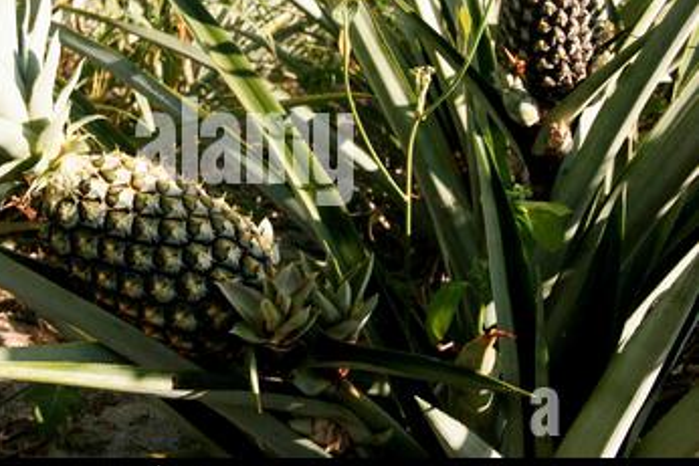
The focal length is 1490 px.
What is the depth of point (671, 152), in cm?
117.4
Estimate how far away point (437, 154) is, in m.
1.330
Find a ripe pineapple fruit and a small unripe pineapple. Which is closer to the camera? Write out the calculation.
Ripe pineapple fruit: at (552, 11), depth: about 139.5 cm
Small unripe pineapple: at (152, 249), depth: about 108.4 cm
Comparison: 108.4 < 139.5
Answer: small unripe pineapple
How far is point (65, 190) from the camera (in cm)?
109.5
